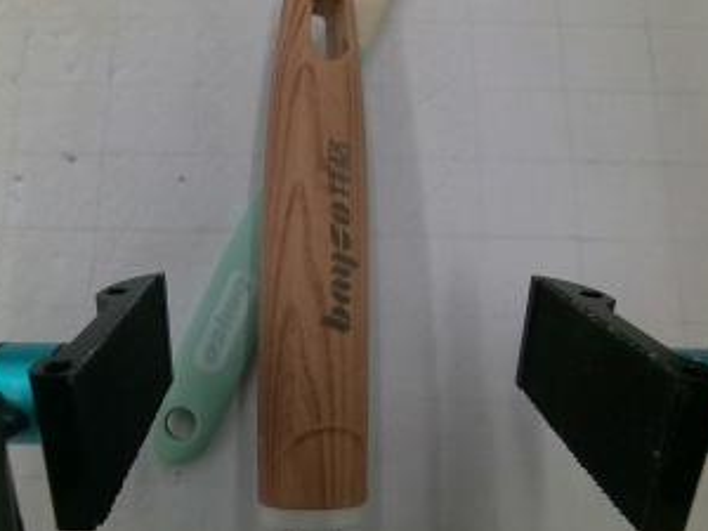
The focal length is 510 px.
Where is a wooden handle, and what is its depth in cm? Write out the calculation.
Location: (315, 270)
Endpoints: (263, 253), (366, 253)
Apparent size = 366 - 263 = 103 px
Real size ≈ 2.1 cm
Depth = focal length · real size / apparent size = 510 · 2.1 / 103 = 10.4 cm
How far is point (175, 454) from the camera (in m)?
0.114
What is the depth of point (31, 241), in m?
0.127
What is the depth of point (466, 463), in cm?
11.6
